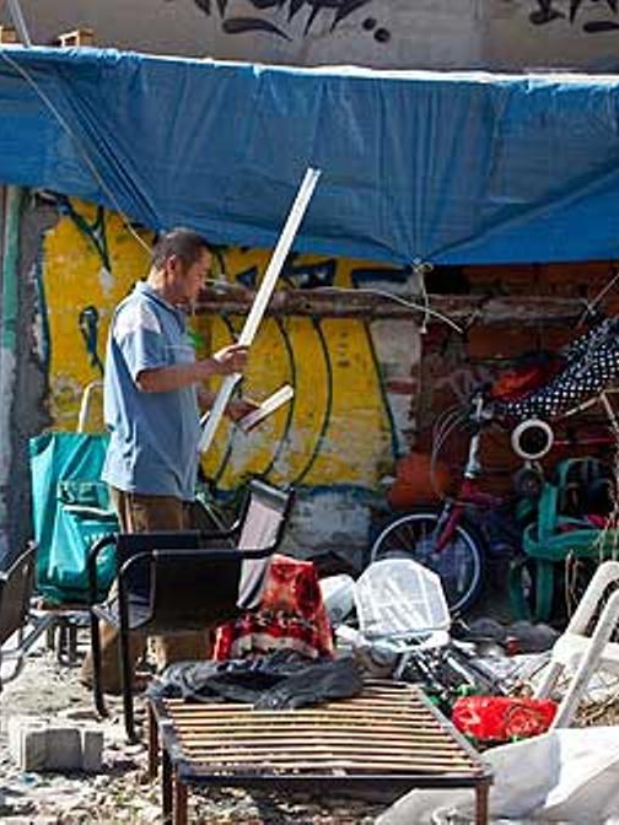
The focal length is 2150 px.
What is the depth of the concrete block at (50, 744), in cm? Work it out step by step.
Endpoints: (9, 743), (104, 749)
Physical size ≈ 37.1 cm
Apparent size = √((104 − 9)² + (749 − 743)²) = 95 px
Depth = focal length × physical size / apparent size = 2150 × 37.1 / 95 = 839.6 cm
